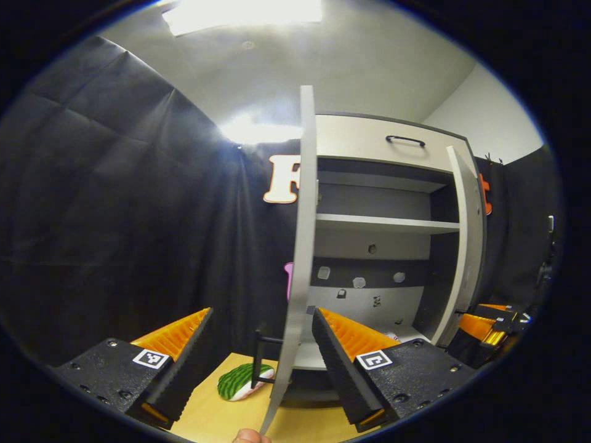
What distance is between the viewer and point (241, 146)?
1.144 metres

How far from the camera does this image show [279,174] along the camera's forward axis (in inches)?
42.07

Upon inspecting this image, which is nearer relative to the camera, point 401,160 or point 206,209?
point 401,160

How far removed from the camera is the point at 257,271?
104.7cm

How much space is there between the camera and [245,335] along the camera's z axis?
0.951m

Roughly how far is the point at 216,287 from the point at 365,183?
2.849 feet

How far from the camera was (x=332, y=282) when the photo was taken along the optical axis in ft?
2.175

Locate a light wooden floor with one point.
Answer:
(217, 418)

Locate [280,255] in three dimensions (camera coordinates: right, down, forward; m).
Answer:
(-0.079, 0.206, 1.048)

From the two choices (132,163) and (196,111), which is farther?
(196,111)

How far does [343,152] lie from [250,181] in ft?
2.585

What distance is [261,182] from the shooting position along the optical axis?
1120mm

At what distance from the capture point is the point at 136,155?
1.422ft

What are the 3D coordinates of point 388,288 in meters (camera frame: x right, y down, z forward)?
(0.352, 0.276, 0.634)

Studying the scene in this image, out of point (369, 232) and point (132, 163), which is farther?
point (369, 232)

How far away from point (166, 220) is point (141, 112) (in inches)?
18.33

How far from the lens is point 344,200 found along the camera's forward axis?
2.258ft

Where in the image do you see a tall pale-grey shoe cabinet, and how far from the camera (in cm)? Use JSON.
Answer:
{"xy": [383, 147], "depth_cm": 43.2}

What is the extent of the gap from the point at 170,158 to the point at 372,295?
94.7 cm
